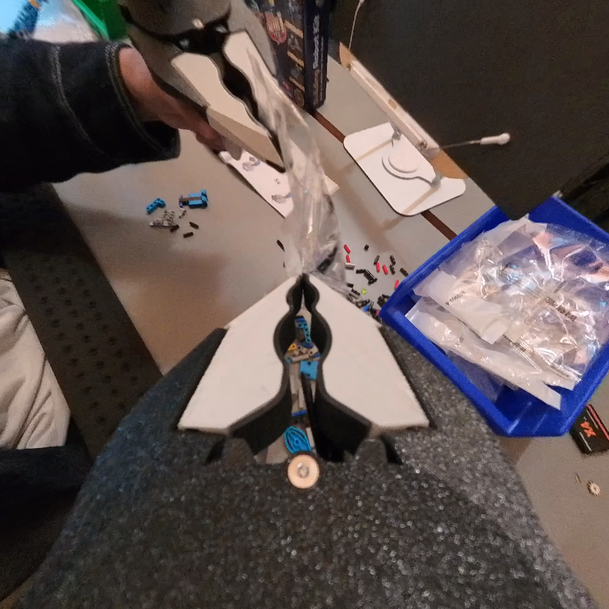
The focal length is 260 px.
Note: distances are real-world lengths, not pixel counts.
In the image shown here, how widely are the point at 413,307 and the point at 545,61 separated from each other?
11.15 inches

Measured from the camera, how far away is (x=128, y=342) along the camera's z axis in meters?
0.348

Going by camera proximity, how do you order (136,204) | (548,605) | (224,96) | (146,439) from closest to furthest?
(548,605) → (146,439) → (224,96) → (136,204)

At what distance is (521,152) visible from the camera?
0.283 m

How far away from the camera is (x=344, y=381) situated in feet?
0.245

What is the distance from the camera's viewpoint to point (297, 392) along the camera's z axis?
349mm

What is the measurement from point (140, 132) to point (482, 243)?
45.1cm

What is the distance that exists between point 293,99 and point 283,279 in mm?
441

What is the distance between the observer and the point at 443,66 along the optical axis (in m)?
0.321

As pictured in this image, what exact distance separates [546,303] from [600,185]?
201.9 cm

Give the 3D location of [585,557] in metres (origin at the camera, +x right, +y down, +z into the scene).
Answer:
(0.324, 0.293, 0.299)

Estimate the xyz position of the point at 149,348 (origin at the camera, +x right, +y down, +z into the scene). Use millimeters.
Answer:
(-213, 63, 363)

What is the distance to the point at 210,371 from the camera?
0.078 metres

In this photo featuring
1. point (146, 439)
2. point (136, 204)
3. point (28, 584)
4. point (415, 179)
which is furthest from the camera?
point (415, 179)

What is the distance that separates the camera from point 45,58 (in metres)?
0.253

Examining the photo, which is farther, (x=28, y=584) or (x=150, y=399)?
(x=28, y=584)

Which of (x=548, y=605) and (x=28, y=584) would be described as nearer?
(x=548, y=605)

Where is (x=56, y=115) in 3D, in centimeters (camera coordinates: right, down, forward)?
(-25.3, -19.2, 26.9)

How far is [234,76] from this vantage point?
0.654ft

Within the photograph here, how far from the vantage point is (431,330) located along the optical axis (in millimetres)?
348

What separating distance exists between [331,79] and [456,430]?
0.787 m

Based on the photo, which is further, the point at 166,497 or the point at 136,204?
the point at 136,204

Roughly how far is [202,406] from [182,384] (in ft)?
0.036
